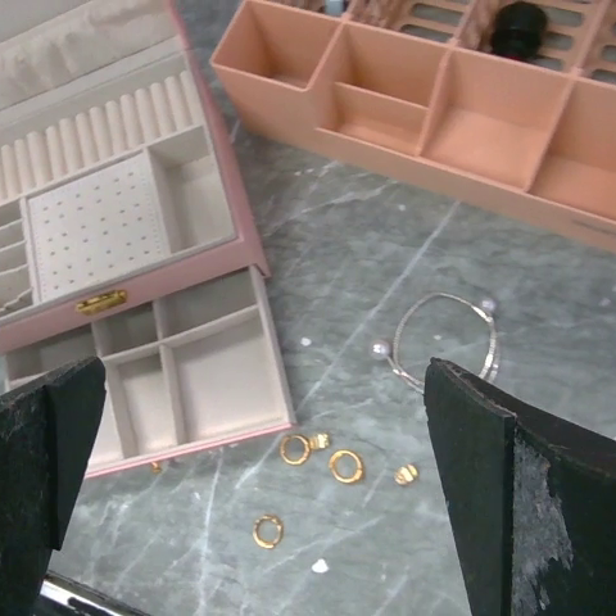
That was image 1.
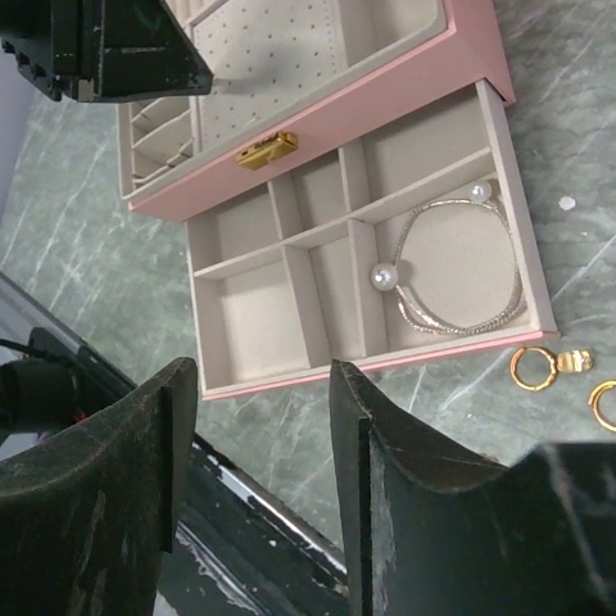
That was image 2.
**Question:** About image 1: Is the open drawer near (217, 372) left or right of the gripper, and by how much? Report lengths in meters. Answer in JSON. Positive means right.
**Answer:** {"right_m": -0.046}

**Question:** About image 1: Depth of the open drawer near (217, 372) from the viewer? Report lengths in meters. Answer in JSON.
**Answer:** {"estimate_m": 0.431}

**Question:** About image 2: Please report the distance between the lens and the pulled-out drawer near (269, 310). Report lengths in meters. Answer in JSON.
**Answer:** {"estimate_m": 0.373}

